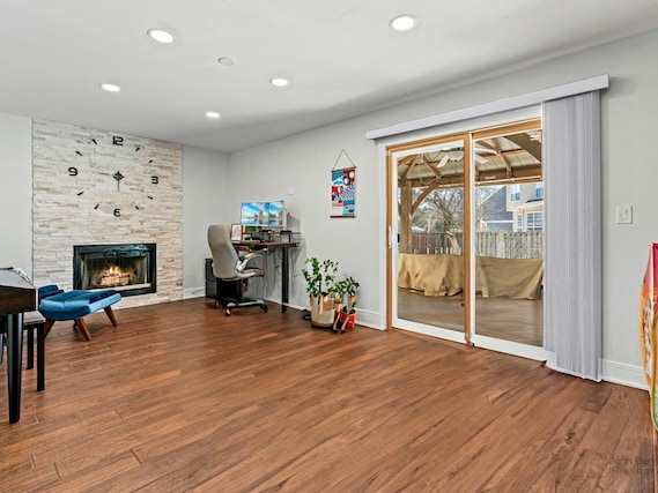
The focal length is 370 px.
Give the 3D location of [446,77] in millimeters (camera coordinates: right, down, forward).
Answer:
(1003, -1434, 3105)

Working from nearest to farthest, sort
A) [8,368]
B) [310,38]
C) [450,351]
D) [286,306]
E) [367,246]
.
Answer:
[8,368]
[310,38]
[450,351]
[367,246]
[286,306]

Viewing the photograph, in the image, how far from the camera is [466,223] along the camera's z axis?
3.35 meters

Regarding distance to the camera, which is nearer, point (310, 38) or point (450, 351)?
point (310, 38)

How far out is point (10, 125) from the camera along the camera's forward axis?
424 cm

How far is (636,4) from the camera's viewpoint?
207 cm

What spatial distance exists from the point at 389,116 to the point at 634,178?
86.6 inches

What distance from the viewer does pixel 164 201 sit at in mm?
5458

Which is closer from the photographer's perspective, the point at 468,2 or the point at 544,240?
the point at 468,2

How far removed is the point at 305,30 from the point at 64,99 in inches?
111

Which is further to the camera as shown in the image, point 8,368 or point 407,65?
point 407,65

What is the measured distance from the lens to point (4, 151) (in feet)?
13.8

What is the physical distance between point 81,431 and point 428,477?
69.4 inches

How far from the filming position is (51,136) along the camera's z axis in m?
4.50

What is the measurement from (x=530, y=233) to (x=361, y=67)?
1.95 metres

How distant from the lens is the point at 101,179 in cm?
489

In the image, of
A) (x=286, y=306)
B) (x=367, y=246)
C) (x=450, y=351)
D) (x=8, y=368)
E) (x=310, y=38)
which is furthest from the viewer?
(x=286, y=306)

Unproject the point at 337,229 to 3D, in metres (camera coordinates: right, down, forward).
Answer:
(0.10, -0.21, 4.44)

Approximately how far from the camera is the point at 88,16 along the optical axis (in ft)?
7.32

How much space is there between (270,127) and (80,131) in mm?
2416

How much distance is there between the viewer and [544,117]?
274 centimetres

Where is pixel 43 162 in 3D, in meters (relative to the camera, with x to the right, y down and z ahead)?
(-3.43, -1.02, 4.45)

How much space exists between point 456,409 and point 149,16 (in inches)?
117
